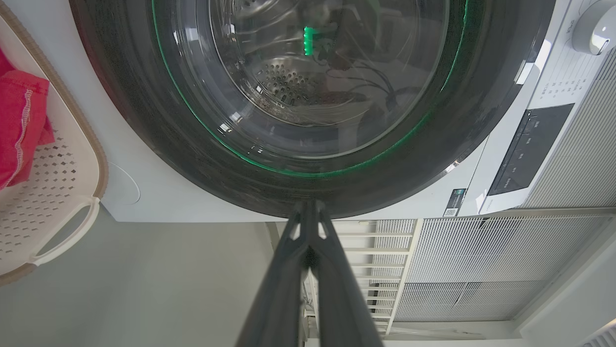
**Tell me whether the point at column 258, row 122 is closer to the camera than the point at column 99, row 252.
a) Yes
b) No**
a

**The point at column 177, row 41 is less than 20 cm from camera, true?
a) Yes
b) No**
b

**Which is the far one, the point at column 58, row 329 or the point at column 122, row 249?
a) the point at column 122, row 249
b) the point at column 58, row 329**
a

